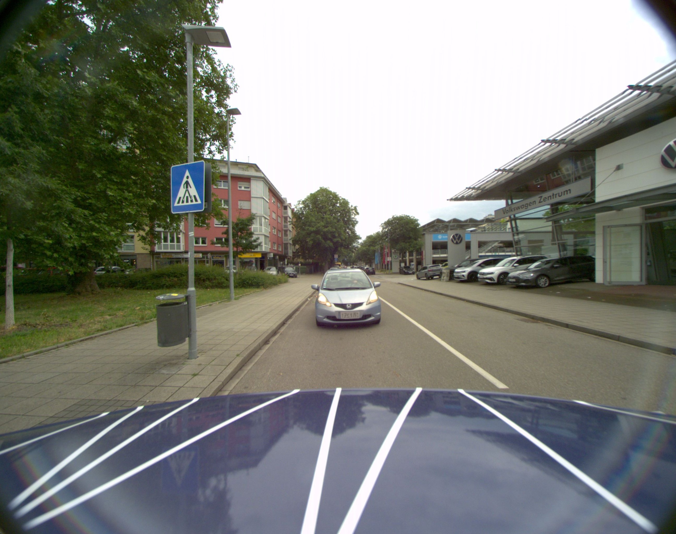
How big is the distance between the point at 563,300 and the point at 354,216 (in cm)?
3842

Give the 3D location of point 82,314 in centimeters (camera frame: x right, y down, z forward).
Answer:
(-841, 145, 777)

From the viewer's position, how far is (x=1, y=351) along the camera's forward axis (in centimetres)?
438

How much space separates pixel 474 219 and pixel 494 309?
42816 mm

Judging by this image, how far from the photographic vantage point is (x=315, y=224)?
3910 cm

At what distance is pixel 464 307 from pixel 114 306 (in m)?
14.2

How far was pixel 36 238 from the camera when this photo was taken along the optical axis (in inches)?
229

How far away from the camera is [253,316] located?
25.8 ft

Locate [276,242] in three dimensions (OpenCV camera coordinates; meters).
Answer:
(-12.04, -5.11, 45.39)

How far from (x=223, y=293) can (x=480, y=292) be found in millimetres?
14742

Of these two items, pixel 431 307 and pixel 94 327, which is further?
pixel 431 307

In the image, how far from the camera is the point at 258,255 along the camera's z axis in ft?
121

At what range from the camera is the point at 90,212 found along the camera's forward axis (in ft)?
30.1

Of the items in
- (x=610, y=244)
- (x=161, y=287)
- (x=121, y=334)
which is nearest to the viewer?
(x=121, y=334)

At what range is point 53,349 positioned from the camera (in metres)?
4.54

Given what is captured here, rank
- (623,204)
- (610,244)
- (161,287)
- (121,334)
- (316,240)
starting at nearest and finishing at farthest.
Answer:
(121,334) < (623,204) < (610,244) < (161,287) < (316,240)

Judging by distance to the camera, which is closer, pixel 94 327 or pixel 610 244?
pixel 94 327

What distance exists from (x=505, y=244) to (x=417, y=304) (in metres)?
51.1

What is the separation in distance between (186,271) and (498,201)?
85.9ft

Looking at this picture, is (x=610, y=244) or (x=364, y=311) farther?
(x=610, y=244)

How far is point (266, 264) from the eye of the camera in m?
39.9

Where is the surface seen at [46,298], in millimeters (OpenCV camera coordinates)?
(-14532, 1447, 11796)

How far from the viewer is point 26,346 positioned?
461 centimetres
